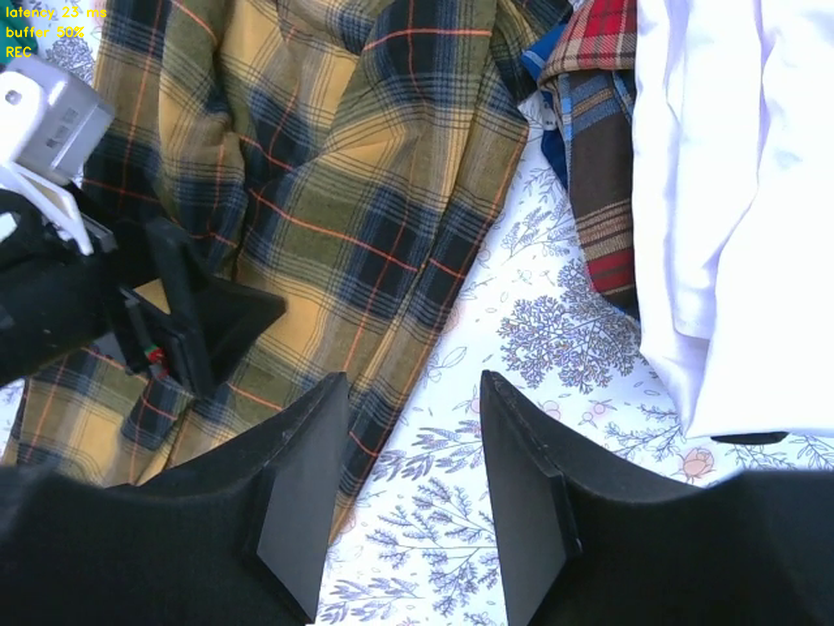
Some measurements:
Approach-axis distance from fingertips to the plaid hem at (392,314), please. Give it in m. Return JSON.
{"estimate_m": 0.141}
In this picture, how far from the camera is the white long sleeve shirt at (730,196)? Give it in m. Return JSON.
{"estimate_m": 0.183}
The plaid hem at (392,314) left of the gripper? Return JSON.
{"estimate": true}
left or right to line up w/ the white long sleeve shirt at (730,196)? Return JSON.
{"estimate": "right"}
